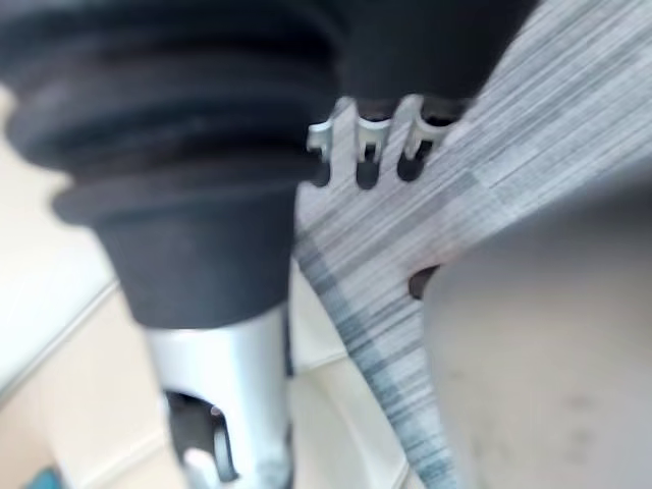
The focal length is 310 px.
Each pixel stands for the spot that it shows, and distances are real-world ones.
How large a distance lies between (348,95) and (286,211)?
42mm

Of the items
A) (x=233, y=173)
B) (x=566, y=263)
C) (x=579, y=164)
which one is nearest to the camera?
(x=233, y=173)

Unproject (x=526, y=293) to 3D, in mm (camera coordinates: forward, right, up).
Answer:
(89, 60, -11)

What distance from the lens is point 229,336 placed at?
0.06 meters

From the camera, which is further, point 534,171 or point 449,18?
point 534,171

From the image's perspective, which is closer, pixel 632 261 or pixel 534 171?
pixel 632 261

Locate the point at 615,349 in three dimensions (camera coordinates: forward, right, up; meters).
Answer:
(0.098, 0.096, -0.030)

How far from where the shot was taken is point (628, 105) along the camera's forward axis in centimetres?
44.2

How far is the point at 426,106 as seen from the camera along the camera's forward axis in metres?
0.12

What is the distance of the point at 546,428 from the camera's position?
0.351 feet

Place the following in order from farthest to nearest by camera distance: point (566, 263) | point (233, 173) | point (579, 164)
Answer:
point (579, 164) > point (566, 263) > point (233, 173)

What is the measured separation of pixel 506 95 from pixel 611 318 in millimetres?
551

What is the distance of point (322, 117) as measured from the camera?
0.07m

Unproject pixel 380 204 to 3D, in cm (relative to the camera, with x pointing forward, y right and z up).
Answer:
(59.5, 12.0, 10.1)

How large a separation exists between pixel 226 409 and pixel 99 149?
55 millimetres

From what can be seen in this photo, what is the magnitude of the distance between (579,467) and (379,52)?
0.14 meters

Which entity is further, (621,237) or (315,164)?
(621,237)

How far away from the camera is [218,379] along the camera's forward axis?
0.06 metres

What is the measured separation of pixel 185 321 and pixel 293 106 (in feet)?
0.16

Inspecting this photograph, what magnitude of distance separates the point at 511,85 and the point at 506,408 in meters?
0.58

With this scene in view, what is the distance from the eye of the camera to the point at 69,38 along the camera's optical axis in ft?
0.15

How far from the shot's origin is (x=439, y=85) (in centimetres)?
9.0

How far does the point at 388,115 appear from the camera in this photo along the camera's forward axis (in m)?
0.12
